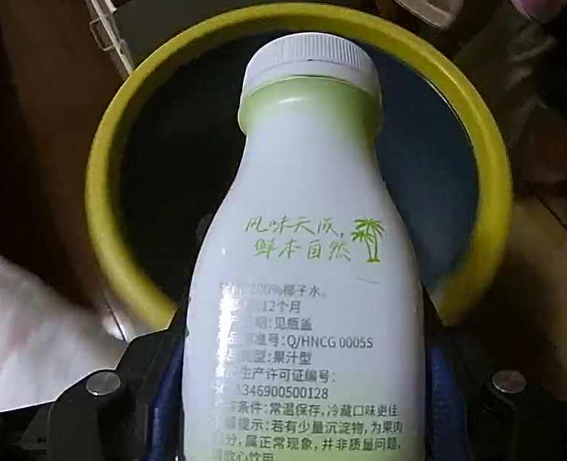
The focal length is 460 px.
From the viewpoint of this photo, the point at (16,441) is 0.07m away.
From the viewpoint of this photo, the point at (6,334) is 0.16m away.
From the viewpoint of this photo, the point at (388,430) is 0.08m away.
